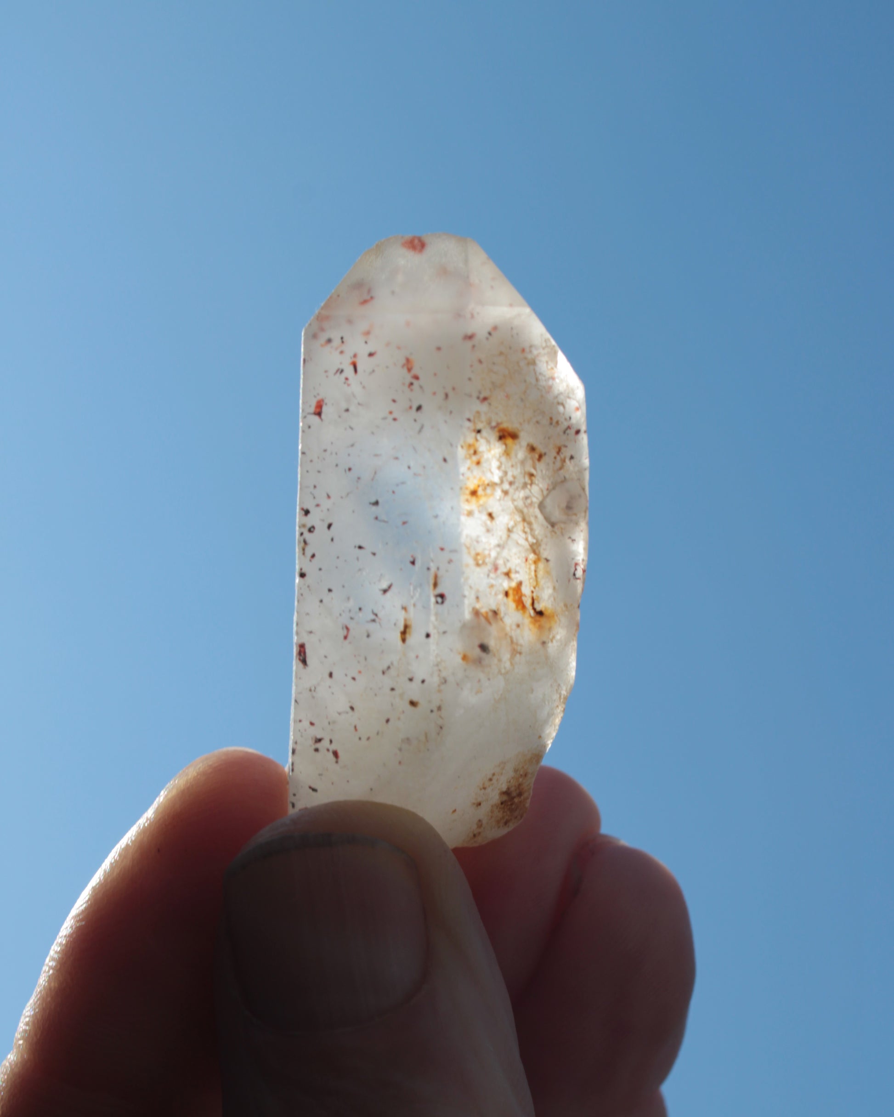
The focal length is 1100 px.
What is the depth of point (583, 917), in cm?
11.3
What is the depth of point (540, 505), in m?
0.085
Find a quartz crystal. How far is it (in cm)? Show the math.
Location: (432, 542)
Edge pixels: (432, 823), (437, 234)
Span in pixels = sqrt((437 - 432)**2 + (823 - 234)**2) = 589 px
Real span ~ 4.3 cm
Distance from the camera = focal length * real span / span in pixels = 1100 * 4.3 / 589 = 8.0 cm
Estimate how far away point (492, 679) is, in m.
0.082
